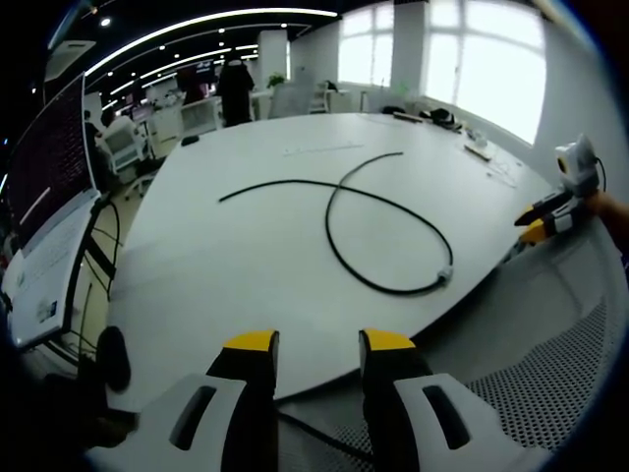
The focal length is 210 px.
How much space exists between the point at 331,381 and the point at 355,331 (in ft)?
0.217

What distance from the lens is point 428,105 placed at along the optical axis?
204.9 centimetres

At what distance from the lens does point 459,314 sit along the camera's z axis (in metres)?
0.231

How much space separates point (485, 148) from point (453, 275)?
4.210 feet

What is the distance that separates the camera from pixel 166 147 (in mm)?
3133

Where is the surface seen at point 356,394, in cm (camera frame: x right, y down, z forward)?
(4.0, 16.5, 17.0)

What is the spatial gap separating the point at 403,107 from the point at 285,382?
194.9cm

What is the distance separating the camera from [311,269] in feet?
0.960

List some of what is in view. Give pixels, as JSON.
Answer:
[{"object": "cable gland", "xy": [444, 274]}]

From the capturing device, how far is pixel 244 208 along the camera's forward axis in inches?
15.68

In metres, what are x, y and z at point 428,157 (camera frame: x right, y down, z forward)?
(0.401, -0.291, 0.645)

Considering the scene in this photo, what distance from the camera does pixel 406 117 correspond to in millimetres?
1194

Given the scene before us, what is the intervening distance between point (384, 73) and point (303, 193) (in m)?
3.382

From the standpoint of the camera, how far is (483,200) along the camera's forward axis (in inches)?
18.03

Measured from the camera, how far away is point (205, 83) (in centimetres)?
209.4

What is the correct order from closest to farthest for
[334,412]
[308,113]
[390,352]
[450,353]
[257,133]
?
[390,352]
[334,412]
[450,353]
[257,133]
[308,113]

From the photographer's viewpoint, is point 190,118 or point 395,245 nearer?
point 395,245

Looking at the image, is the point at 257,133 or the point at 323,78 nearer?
the point at 257,133
